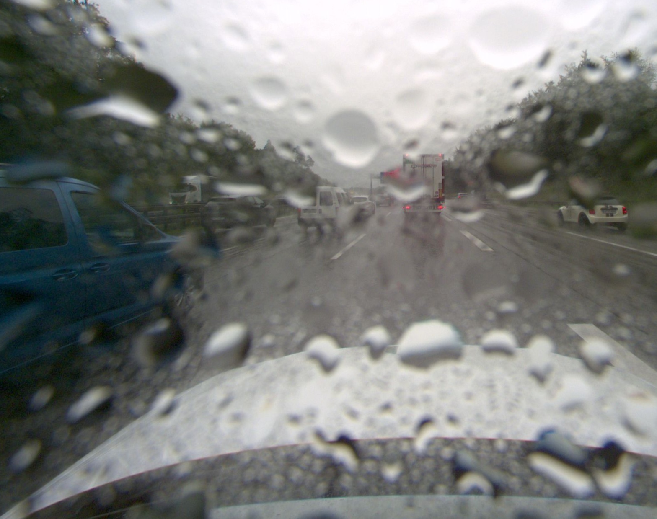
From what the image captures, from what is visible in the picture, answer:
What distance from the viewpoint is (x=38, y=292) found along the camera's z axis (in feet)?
12.5

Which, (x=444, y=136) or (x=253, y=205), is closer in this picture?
(x=253, y=205)

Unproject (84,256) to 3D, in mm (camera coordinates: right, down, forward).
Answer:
(-2131, -74, 4289)

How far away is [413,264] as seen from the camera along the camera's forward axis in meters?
25.0

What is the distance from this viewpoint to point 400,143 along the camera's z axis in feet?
78.9

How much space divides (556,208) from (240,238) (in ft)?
103

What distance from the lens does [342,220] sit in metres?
16.8

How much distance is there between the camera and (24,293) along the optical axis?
3.73 metres

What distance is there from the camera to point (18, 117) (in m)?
54.0

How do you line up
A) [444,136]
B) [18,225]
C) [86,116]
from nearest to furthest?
[18,225] → [444,136] → [86,116]

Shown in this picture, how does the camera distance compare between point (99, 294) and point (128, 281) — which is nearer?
point (99, 294)

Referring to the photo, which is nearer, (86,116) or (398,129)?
(398,129)

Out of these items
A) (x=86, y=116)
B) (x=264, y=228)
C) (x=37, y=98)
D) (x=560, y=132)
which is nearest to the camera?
(x=264, y=228)

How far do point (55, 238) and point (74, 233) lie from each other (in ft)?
0.50

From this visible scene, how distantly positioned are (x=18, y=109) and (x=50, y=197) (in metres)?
61.1

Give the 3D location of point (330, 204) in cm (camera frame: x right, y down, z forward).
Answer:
(23, -222, 1676)

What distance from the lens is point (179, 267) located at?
18.3 ft

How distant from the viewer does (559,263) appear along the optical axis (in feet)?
25.6

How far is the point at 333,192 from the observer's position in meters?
16.7

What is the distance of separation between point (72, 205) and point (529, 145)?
68052 mm

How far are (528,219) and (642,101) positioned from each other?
936 inches

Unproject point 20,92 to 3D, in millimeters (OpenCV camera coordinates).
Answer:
(-30272, -17096, 46427)

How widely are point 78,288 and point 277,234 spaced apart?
42.6 feet
